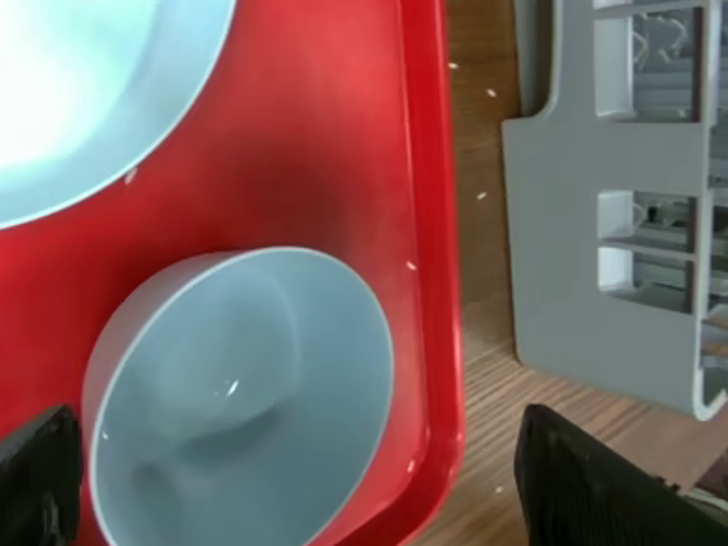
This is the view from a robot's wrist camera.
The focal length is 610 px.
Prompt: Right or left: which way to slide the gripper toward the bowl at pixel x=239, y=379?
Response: Left

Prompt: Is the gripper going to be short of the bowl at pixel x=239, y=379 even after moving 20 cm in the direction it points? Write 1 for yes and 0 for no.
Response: 0

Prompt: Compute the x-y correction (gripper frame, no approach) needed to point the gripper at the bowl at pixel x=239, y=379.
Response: 2.6 cm left; 9.6 cm down

